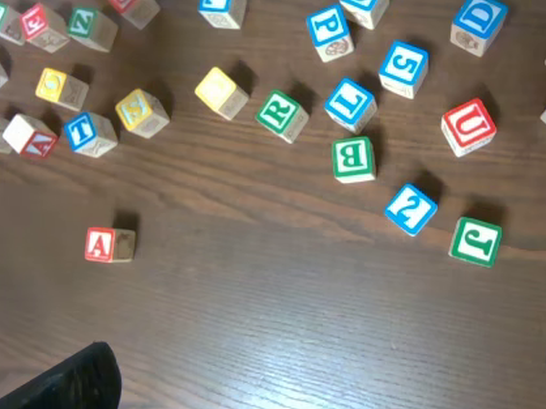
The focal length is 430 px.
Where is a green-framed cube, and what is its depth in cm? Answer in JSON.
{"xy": [477, 235], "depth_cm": 30.6}
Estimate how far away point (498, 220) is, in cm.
33.2
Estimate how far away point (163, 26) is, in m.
0.423
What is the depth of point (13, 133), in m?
0.418
